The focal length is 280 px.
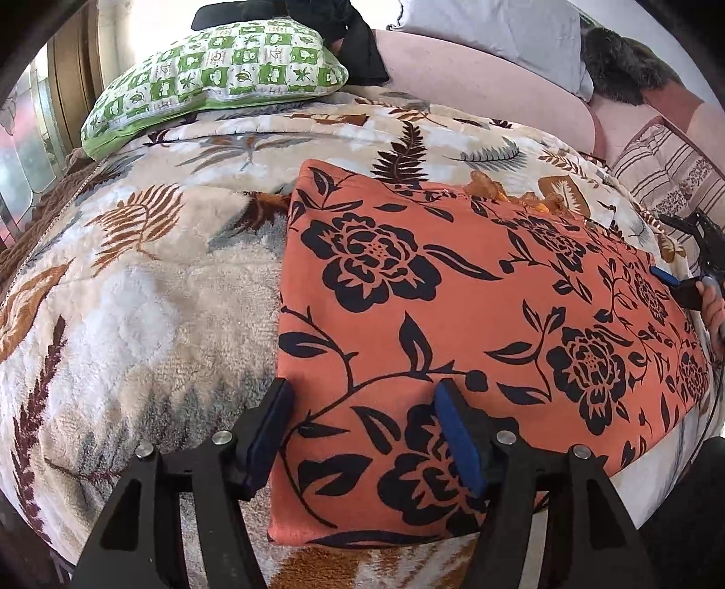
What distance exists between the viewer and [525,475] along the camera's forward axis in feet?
0.18

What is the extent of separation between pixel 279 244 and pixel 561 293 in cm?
20.7

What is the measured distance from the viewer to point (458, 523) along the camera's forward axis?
3.21 inches

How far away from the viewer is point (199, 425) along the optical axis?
0.11m

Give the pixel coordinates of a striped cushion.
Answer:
[670, 172]

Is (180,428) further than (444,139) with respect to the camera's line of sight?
No

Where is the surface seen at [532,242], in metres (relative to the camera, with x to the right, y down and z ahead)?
(0.135, -0.054, 0.184)

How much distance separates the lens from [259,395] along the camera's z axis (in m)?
0.12

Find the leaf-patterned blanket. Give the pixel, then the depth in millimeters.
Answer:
[150,290], 139 millimeters

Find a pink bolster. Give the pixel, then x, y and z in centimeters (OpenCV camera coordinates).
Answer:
(480,86), at (26.1, -49.5, 41.9)

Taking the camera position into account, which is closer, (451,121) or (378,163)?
(378,163)

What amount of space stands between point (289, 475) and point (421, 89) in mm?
643

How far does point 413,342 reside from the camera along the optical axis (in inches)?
5.04

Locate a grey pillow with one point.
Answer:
(493, 27)

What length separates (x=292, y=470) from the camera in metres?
0.09

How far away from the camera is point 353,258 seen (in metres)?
0.15

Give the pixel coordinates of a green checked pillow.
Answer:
[212, 81]

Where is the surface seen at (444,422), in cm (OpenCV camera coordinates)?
(3.1, 4.2, 9.6)

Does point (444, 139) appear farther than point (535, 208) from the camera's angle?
Yes

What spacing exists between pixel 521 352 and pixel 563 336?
0.04 m

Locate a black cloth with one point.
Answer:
(357, 41)

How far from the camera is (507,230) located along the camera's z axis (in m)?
0.19

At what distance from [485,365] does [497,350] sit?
13 millimetres
